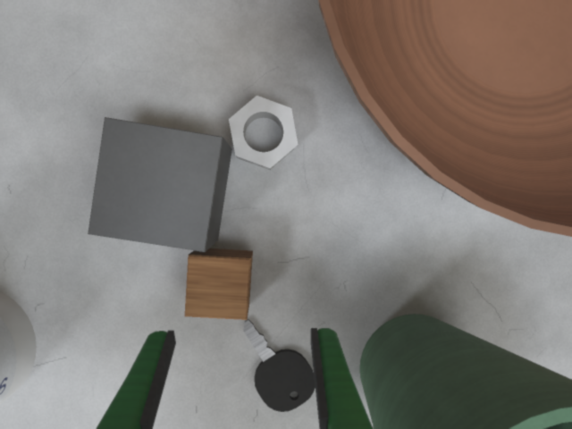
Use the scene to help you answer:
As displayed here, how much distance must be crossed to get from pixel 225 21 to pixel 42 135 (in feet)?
0.30

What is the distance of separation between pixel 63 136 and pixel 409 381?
0.544 ft

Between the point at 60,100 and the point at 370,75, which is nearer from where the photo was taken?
the point at 370,75

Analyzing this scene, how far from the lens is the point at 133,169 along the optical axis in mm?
146

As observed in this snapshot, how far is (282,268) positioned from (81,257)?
8.7 cm

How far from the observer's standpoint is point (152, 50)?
183 millimetres

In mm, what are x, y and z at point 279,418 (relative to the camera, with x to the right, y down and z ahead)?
(-3, 91, 193)

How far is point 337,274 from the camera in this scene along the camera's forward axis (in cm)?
19.1

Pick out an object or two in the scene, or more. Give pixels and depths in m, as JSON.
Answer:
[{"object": "cube", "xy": [159, 185], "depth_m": 0.146}, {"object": "key", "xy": [280, 374], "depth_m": 0.189}, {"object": "nut", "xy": [257, 113], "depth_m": 0.174}, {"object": "block", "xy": [218, 283], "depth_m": 0.165}]

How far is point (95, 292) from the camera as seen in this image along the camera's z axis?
0.19m

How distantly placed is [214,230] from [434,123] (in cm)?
9.8

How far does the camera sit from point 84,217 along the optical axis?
18.5 cm

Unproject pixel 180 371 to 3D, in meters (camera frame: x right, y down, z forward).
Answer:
(-0.046, 0.069, 0.190)

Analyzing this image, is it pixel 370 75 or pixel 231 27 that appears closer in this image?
pixel 370 75

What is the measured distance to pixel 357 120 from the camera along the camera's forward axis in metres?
0.19

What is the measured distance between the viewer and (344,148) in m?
0.19

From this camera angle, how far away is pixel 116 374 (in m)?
0.19

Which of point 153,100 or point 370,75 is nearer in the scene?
point 370,75
